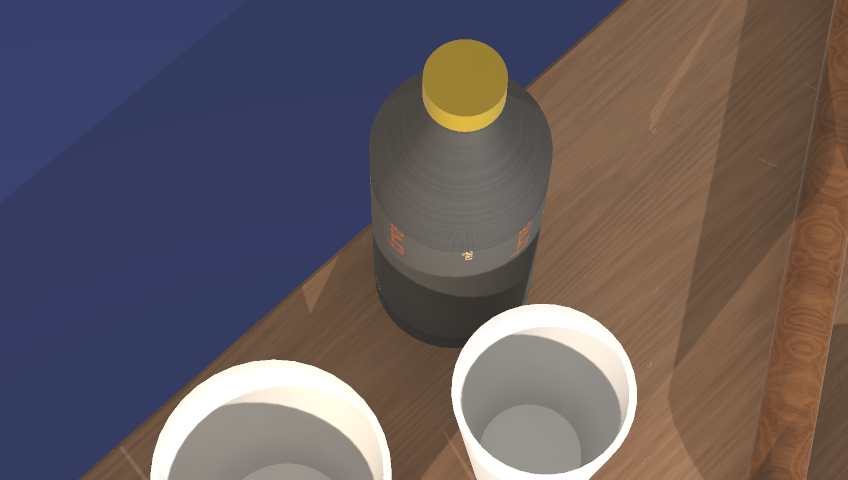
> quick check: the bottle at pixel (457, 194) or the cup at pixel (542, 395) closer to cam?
the bottle
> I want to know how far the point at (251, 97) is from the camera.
about 64.6 inches
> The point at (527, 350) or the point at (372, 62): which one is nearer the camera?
the point at (527, 350)
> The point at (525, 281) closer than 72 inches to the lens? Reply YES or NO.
YES
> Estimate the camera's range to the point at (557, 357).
about 31.8 inches
